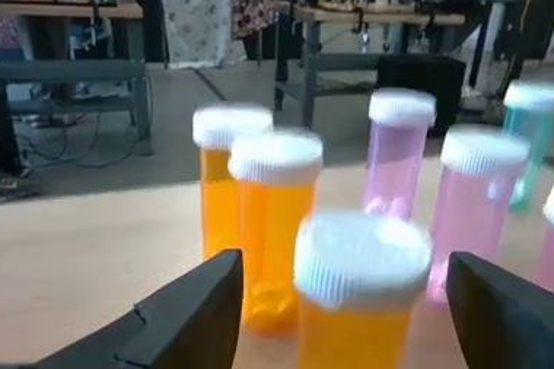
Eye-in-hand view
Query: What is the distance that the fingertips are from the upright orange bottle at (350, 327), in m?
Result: 0.025 m.
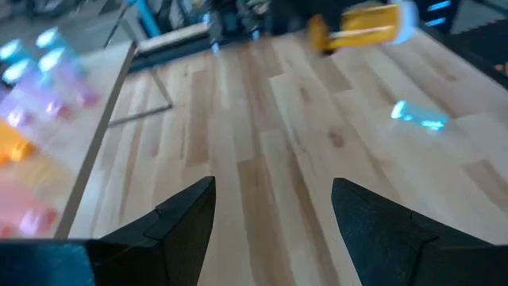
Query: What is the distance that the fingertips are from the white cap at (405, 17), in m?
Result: 0.158 m.
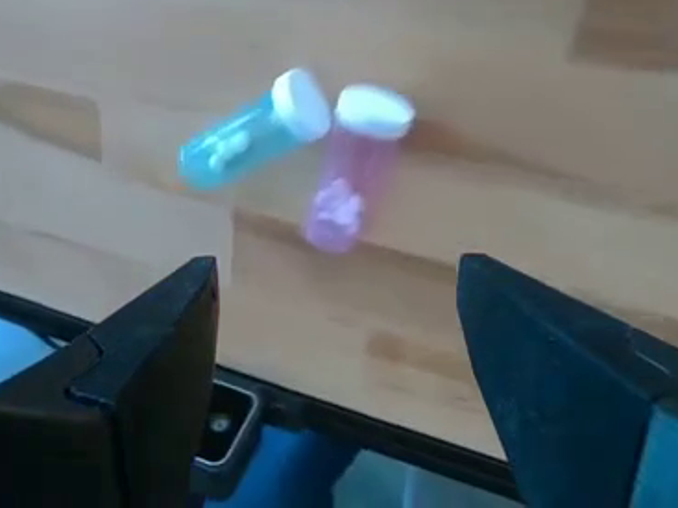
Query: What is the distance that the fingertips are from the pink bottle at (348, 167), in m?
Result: 0.133 m.
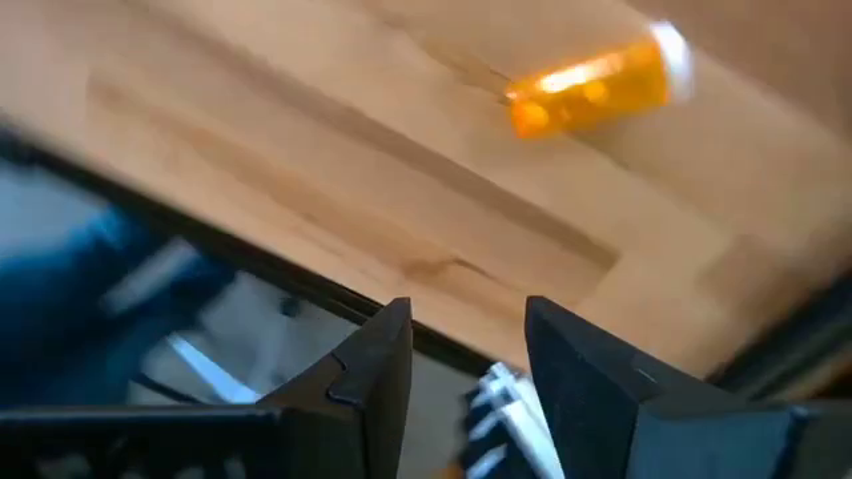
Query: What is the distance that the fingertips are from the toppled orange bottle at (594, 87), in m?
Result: 0.119 m.
